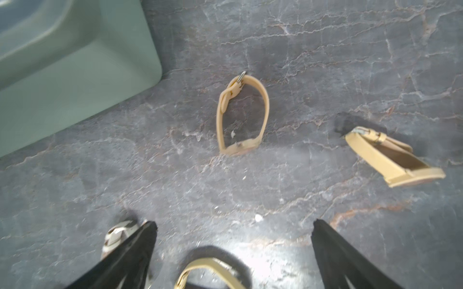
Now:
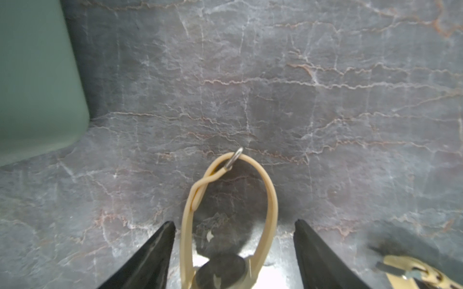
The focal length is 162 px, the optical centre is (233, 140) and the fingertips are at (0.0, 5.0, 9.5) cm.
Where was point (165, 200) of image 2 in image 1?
[205, 116]
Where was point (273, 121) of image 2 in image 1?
[263, 60]
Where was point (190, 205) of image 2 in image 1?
[220, 108]
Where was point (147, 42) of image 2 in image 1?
[187, 28]
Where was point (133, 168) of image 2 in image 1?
[185, 100]
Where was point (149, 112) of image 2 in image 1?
[191, 67]
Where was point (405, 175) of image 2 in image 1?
[354, 81]
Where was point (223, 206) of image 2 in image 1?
[239, 116]
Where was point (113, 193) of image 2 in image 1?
[175, 116]
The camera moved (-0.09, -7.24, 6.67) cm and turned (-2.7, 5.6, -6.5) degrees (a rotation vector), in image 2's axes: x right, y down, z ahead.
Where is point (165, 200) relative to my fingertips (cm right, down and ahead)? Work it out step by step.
In image 1: (205, 116)
Lens distortion: small
Corrected for the turn = (205, 116) rotated by (2.7, -5.6, 6.5) degrees = (192, 104)
Parallax in y = 104 - 200 = -96 px
Pixels from centre = 104 - 140 = -36 px
Depth = (focal length * move down - pixels from centre * move ahead) / parallax = (162 * (-7.24) - (-36) * 6.67) / (-96) = (-1172.88 - (-240.12)) / (-96) = -932.76 / (-96) = 9.7 cm
Right of the camera: about -4.1 cm
Down from the camera: about 3.4 cm
From the fingertips = (right, down, depth) - fingertips = (-4.1, 3.4, 9.7) - (0.0, 5.0, 9.5) = (-4.1, -1.6, 0.2) cm
Between the fingers? maybe
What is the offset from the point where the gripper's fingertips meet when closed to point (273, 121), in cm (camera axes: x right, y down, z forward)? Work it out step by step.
In image 1: (263, 60)
Lens distortion: small, but non-square pixels can throw off triangulation
Depth: about 10.3 cm
Right of the camera = (x - centre x) * depth / focal length = (273 - 233) * 10.3 / 162 = 2.5 cm
Down from the camera = (y - centre y) * depth / focal length = (121 - 140) * 10.3 / 162 = -1.2 cm
From the fingertips = (right, down, depth) - fingertips = (2.5, -1.2, 10.3) - (0.0, 5.0, 9.5) = (2.5, -6.2, 0.8) cm
Between the fingers? no
